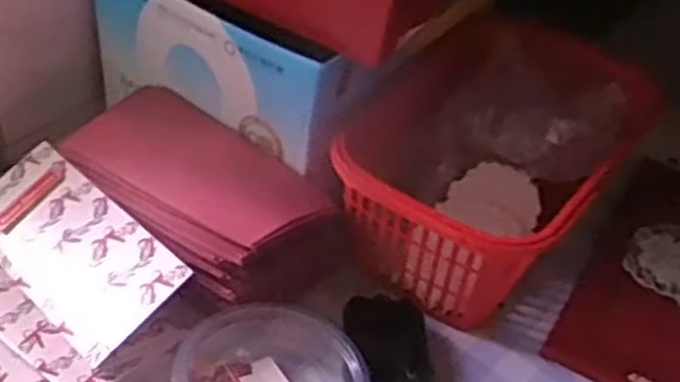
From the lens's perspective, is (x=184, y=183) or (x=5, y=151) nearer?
(x=184, y=183)

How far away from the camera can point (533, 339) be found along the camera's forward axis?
59.7cm

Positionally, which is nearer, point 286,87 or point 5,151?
point 286,87

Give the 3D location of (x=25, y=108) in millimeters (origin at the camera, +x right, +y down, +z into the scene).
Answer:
(-256, -69, 649)

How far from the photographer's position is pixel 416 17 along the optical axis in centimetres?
50.6

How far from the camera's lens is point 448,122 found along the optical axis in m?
0.604

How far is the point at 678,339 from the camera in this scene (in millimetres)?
592

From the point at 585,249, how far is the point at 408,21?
0.243m

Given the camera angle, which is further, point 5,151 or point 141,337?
point 5,151

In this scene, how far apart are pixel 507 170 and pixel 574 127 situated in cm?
6.9

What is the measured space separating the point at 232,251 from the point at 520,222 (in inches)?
8.63

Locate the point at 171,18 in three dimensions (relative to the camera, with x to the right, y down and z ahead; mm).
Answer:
(-119, -122, 581)

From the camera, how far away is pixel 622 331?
23.32 inches

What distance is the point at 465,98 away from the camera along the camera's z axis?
1.992 ft

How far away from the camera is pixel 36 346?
50.1 centimetres

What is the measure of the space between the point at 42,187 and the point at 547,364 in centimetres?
36.5

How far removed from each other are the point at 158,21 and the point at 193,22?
0.040 metres

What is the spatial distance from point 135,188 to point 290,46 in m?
0.136

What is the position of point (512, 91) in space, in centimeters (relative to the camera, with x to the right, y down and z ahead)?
(10.9, -6.5, 59.2)

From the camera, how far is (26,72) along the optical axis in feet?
2.079

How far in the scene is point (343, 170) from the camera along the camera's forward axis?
545 mm
